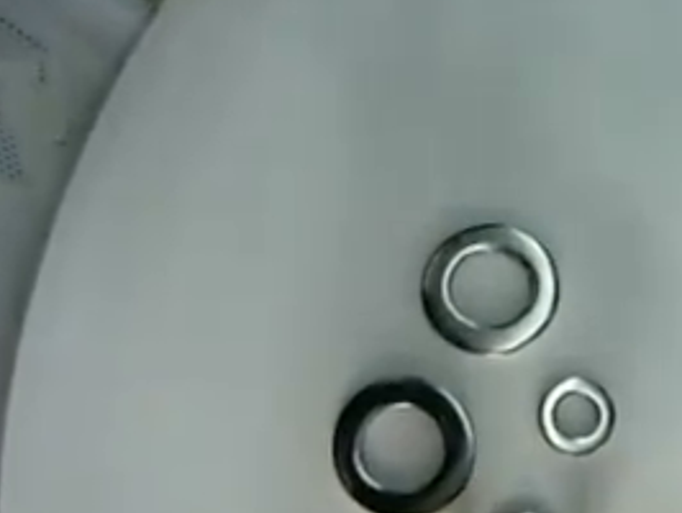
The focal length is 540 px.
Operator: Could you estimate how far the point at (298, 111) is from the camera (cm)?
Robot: Approximately 18.4 cm
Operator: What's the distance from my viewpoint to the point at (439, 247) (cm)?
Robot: Approximately 14.7 cm
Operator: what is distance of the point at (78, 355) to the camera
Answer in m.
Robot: Approximately 0.170 m
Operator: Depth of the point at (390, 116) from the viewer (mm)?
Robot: Approximately 172 mm
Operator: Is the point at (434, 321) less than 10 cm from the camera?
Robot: No
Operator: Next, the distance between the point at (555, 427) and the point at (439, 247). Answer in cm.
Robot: Approximately 5.7 cm
